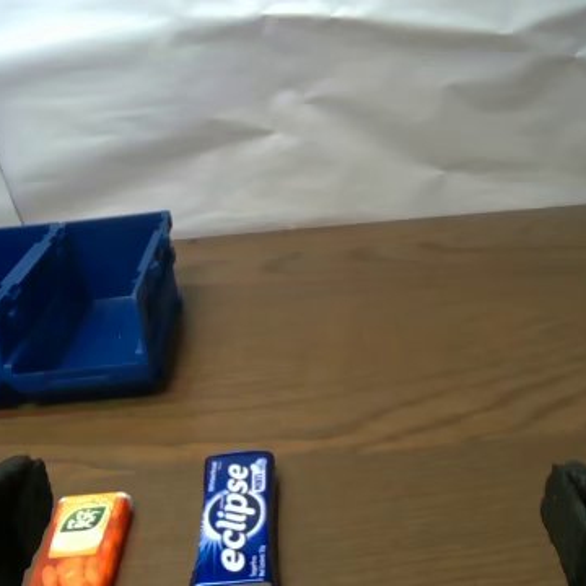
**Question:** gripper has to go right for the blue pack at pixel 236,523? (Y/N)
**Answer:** N

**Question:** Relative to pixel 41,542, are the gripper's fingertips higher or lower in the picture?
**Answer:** The gripper's fingertips are higher in the picture.

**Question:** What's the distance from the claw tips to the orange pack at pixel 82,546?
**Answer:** The separation between the fingertips and the orange pack at pixel 82,546 measures 21.4 cm.

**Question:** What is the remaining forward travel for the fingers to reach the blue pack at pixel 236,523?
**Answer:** Measured along the approach axis, the fingertips are short of the blue pack at pixel 236,523 by 10.1 cm.

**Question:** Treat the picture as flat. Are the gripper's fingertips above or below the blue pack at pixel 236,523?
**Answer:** In the picture, the gripper's fingertips are above the blue pack at pixel 236,523.

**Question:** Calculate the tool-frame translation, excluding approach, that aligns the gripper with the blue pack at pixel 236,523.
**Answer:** In the gripper's own frame, pointing the fingers straight at the blue pack at pixel 236,523 calls for a shift of 3.3 cm left and 14.3 cm down.

